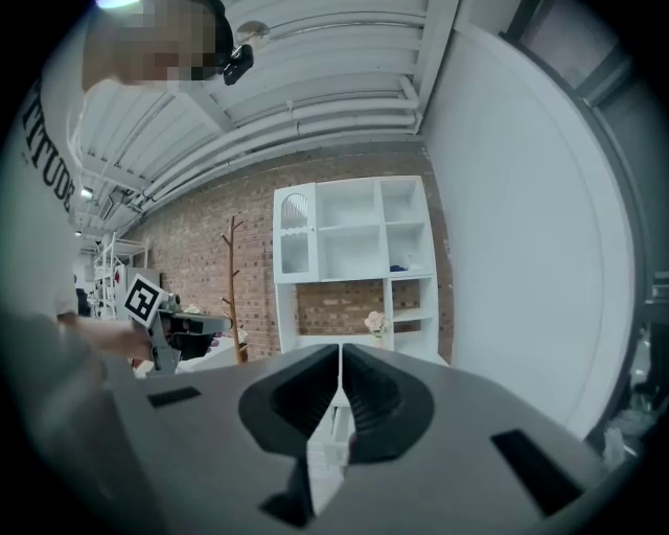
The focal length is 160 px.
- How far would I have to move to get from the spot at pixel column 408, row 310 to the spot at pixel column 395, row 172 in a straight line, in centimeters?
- 116.8 cm
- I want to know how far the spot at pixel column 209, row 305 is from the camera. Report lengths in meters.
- 1.373 m
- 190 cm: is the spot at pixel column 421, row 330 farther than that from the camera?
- no
